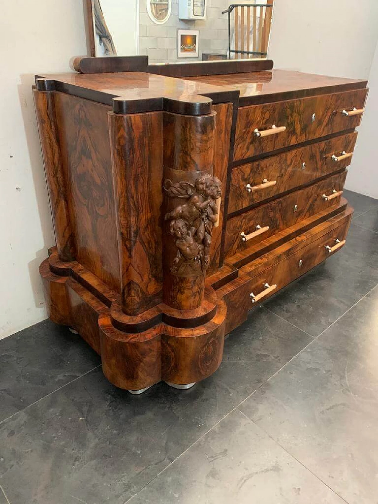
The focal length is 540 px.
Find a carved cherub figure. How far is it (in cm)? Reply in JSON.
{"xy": [197, 208], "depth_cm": 163.8}
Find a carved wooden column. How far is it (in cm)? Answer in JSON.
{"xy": [188, 207], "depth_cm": 164.1}
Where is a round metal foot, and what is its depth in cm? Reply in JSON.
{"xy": [181, 386], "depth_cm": 198.0}
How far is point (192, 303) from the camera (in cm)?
183.6
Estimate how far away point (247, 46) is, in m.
2.389
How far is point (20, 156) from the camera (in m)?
1.951
